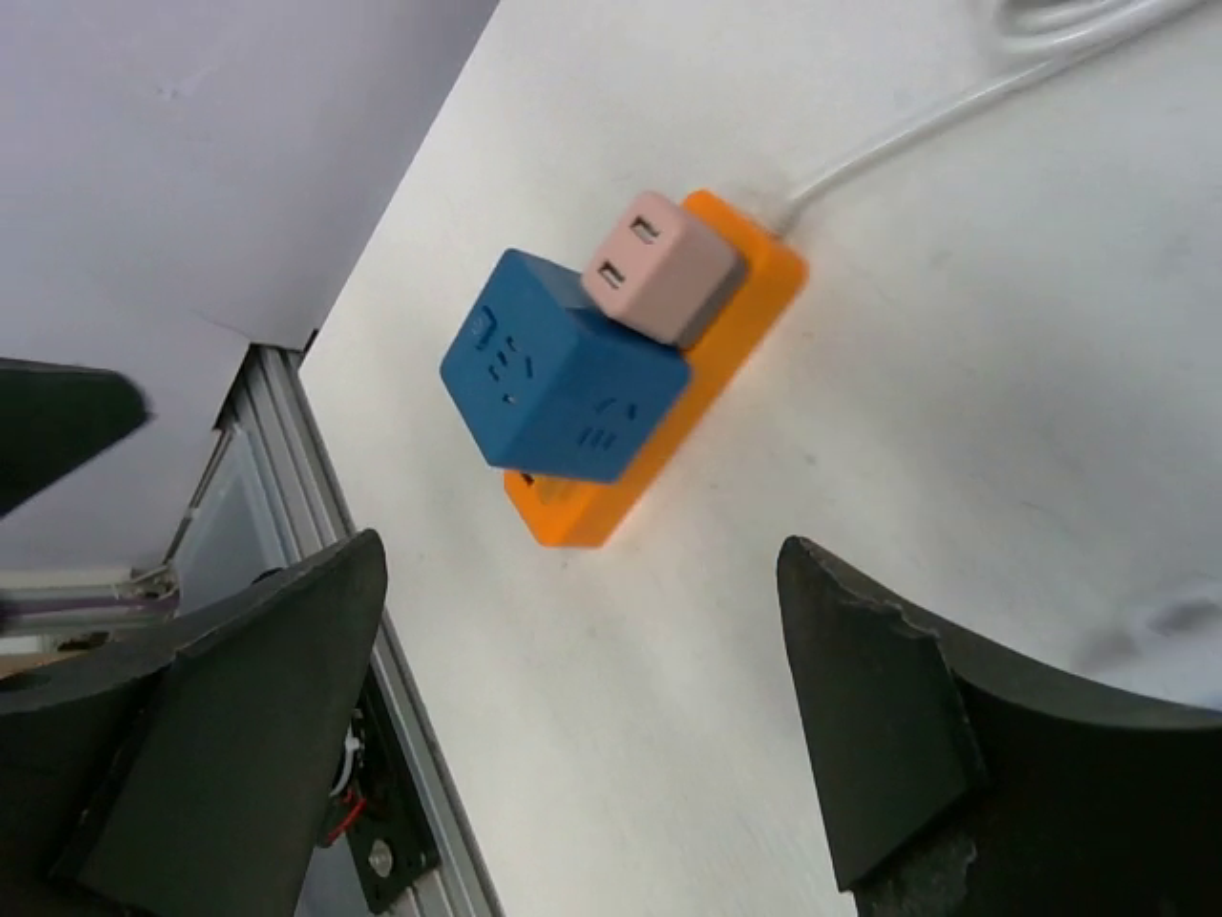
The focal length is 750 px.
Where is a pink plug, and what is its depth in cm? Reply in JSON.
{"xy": [659, 264], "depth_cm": 23.7}
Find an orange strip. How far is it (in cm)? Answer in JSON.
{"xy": [749, 306], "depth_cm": 27.4}
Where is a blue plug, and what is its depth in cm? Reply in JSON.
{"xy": [566, 381], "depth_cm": 24.4}
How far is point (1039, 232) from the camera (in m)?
0.233
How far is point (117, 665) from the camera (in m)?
0.083
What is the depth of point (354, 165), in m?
0.527
